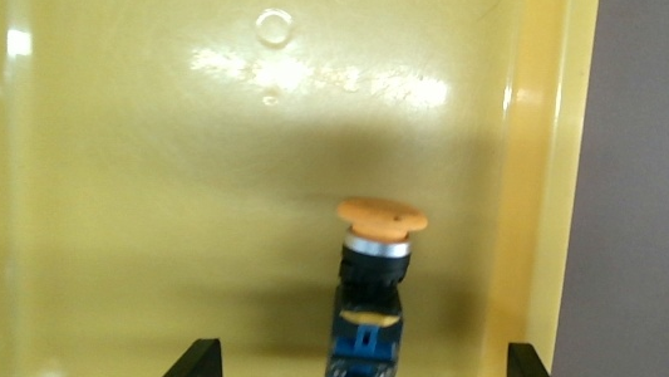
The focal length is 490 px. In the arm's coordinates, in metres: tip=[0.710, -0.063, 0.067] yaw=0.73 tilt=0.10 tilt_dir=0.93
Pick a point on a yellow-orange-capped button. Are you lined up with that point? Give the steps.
Yellow-orange-capped button: at (370, 297)
Going straight down, the gripper lands at: (365, 322)
Error right in the image ≈ 0.002 m
Error up in the image ≈ 0.009 m
Image right, in the arm's axes = (cos(yaw), sin(yaw)) = (cos(0.73), sin(0.73)) = (0.745, 0.667)
Image up, in the arm's axes = (-sin(yaw), cos(yaw)) = (-0.667, 0.745)
Move = error right × image right + error up × image up = 0.002 × (0.745, 0.667) + 0.009 × (-0.667, 0.745) = (-0.005, 0.008) m
New position = tip + move = (0.710, -0.063) + (-0.005, 0.008) = (0.705, -0.055) m
Length of the move = √((-0.005)² + 0.008²) = 0.009 m
Lined up (within 0.02 m)? 0.009 < 0.02, so yes
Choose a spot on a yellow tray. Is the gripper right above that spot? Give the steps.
Yellow tray: at (147, 189)
Going straight down, the gripper lands at: (365, 322)
Error right in the image ≈ -0.094 m
Error up in the image ≈ 0.052 m
Image right, in the arm's axes = (cos(yaw), sin(yaw)) = (cos(0.73), sin(0.73)) = (0.745, 0.667)
Image up, in the arm's axes = (-sin(yaw), cos(yaw)) = (-0.667, 0.745)
Move = error right × image right + error up × image up = -0.094 × (0.745, 0.667) + 0.052 × (-0.667, 0.745) = (-0.105, -0.024) m
New position = tip + move = (0.710, -0.063) + (-0.105, -0.024) = (0.605, -0.087) m
Length of the move = √((-0.105)² + (-0.024)²) = 0.108 m
Lined up (within 0.02 m)? 0.108 ≥ 0.02, so no
